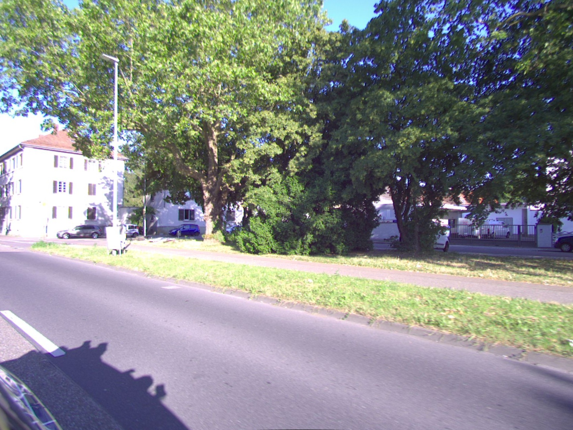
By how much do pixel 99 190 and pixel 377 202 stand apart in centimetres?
3851

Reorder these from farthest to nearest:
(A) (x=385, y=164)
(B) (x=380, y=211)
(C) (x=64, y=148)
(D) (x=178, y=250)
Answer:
1. (C) (x=64, y=148)
2. (D) (x=178, y=250)
3. (B) (x=380, y=211)
4. (A) (x=385, y=164)

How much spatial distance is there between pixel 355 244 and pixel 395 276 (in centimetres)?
653

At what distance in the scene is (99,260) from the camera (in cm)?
1432

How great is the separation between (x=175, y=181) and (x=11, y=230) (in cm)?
2995

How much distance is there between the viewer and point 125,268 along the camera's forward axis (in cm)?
1213

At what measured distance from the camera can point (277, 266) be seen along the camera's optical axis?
13275 mm

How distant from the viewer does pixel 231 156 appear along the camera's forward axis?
30.8 metres

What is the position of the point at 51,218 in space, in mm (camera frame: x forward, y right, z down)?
(41710, -26484, 351)

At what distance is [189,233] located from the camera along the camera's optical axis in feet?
153

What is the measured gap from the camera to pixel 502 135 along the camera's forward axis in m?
10.9

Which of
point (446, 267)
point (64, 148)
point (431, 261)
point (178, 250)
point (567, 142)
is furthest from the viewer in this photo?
point (64, 148)

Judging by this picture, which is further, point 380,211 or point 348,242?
point 380,211

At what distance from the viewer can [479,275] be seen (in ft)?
33.9

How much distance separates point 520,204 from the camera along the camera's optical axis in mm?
13989

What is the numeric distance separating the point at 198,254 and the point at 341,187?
781cm

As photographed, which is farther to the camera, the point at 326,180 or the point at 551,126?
the point at 326,180

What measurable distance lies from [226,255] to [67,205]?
110 ft

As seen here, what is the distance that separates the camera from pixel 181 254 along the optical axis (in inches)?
728

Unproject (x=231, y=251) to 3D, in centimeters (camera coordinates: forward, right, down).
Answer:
(1998, -302, 194)

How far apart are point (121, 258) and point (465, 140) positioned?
46.6ft

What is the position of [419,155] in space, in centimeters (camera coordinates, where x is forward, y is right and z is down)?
(1373, 522, -226)

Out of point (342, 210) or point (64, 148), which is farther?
point (64, 148)
